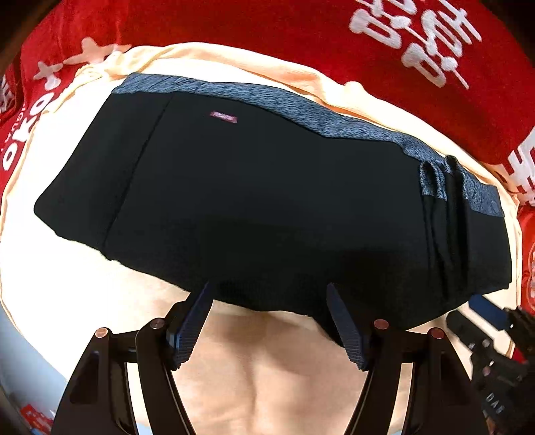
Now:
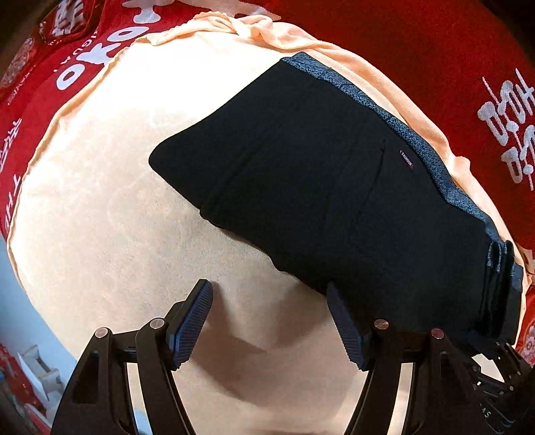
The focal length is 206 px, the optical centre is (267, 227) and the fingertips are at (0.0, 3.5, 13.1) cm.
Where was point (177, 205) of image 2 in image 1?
[83, 249]
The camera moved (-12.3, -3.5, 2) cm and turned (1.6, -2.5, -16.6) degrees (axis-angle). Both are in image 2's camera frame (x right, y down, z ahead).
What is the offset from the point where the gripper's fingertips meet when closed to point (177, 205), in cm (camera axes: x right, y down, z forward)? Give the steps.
Same point in image 1: (83, 249)
Lens distortion: too large to triangulate
Estimated depth ≈ 13.9 cm
Right of the camera ≈ -6.6 cm
Down from the camera ≈ -1.6 cm
From the fingertips = (right, down, depth) − fingertips = (-6.6, -1.6, 13.9) − (0.0, 3.5, 13.1) = (-6.6, -5.1, 0.8) cm
Would the fingertips close on that exact spot? no
